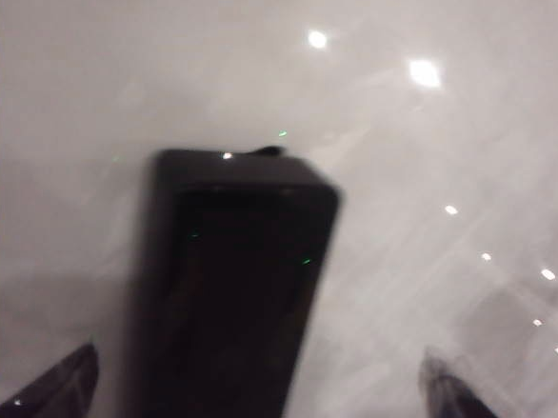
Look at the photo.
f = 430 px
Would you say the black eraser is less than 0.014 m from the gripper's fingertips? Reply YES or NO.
NO

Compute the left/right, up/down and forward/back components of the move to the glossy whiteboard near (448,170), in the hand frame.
Should be 0.067 m to the right, 0.001 m up and 0.093 m forward.

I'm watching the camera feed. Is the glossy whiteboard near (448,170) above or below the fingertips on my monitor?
In the picture, the glossy whiteboard near (448,170) is above the fingertips.

